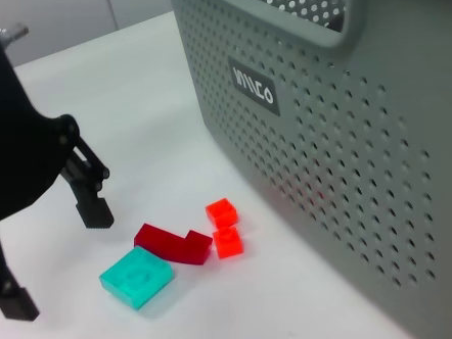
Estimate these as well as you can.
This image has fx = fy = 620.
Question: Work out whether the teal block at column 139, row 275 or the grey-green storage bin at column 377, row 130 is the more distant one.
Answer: the teal block

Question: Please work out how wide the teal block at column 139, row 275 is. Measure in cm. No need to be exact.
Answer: 3 centimetres

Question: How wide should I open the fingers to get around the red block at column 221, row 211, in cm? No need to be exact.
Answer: 2 centimetres

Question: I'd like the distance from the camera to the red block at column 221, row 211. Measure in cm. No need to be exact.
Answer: 41 centimetres

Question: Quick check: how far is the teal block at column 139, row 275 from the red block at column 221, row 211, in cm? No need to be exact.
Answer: 7 centimetres

